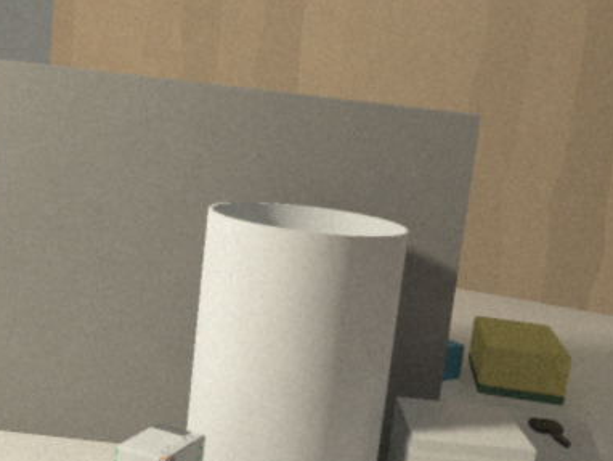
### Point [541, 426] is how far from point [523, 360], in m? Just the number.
0.07

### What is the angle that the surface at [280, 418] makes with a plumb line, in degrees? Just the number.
0

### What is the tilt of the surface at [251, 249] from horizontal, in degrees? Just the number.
90

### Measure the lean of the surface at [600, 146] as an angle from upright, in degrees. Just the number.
0

